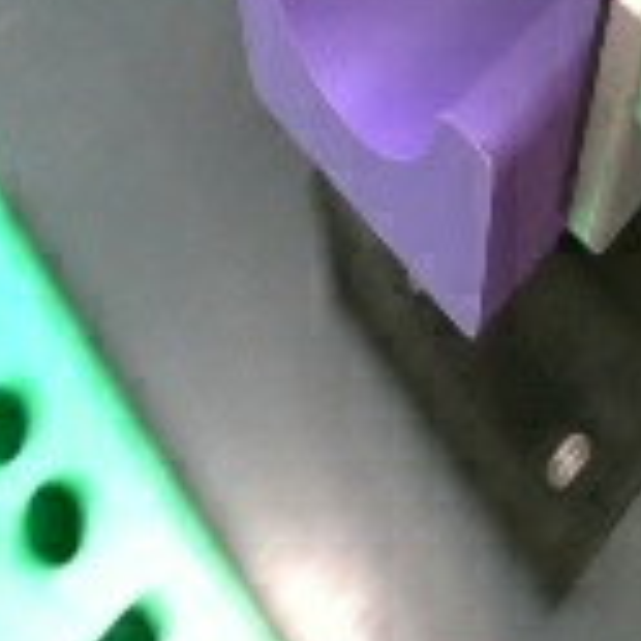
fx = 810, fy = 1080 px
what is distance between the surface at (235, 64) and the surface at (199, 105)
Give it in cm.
roughly 2.2 cm

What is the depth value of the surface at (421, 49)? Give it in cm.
roughly 14.6 cm

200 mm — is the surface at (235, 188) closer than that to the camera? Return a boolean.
false

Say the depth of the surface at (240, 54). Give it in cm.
roughly 36.3 cm

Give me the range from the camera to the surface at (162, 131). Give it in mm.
roughly 354 mm

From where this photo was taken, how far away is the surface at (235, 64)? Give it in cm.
roughly 36.1 cm

